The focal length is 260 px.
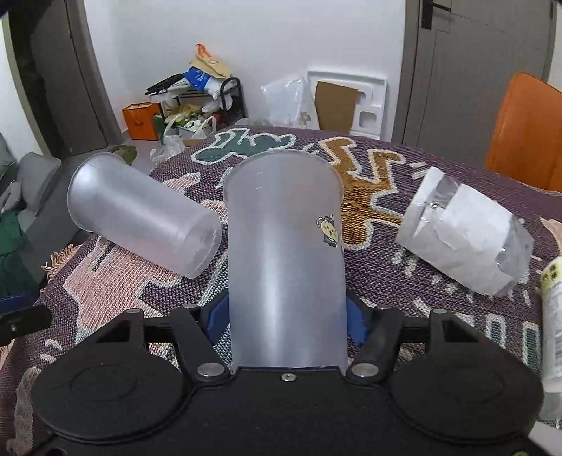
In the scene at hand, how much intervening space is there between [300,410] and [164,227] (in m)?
0.162

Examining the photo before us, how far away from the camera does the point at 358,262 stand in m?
0.197

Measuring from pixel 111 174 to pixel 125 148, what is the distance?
231.4cm

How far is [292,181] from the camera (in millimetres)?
132

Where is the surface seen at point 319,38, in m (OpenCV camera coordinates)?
(0.171, -1.070, 1.142)

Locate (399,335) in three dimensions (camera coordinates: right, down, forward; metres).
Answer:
(0.037, 0.034, 0.076)

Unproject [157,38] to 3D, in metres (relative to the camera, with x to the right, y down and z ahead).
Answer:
(-0.965, -1.439, 1.351)

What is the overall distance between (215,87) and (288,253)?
1586mm

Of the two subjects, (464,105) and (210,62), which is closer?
(464,105)

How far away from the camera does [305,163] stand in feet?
0.456

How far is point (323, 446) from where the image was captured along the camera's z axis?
0.034 m

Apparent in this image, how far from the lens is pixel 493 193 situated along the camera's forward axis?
244 millimetres

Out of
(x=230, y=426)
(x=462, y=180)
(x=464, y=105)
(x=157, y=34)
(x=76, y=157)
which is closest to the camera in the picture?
(x=230, y=426)

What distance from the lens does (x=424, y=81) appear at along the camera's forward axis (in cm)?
108.7

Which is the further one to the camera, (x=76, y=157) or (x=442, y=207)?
(x=76, y=157)

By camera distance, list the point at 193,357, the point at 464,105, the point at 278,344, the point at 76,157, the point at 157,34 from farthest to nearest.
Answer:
1. the point at 76,157
2. the point at 157,34
3. the point at 464,105
4. the point at 278,344
5. the point at 193,357

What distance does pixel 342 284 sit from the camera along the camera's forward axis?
4.72 inches

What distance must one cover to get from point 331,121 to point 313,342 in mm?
1514

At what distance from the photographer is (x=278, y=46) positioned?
1.253 meters

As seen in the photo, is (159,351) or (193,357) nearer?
(193,357)

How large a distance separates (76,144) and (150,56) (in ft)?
4.879

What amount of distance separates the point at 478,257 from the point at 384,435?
0.499 ft

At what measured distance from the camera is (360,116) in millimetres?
1365
